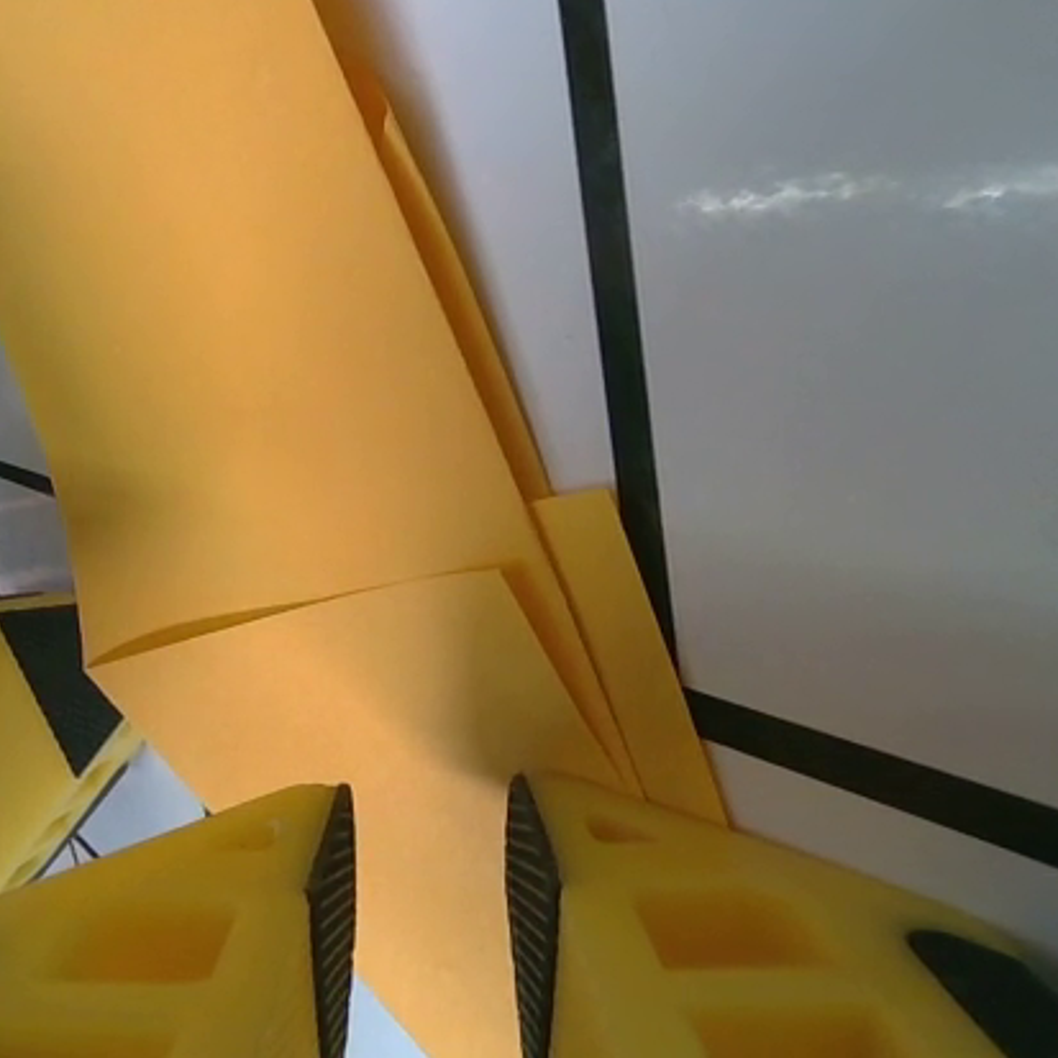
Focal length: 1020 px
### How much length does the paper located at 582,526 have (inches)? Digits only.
1.1

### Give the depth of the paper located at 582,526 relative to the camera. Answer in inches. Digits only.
3.1

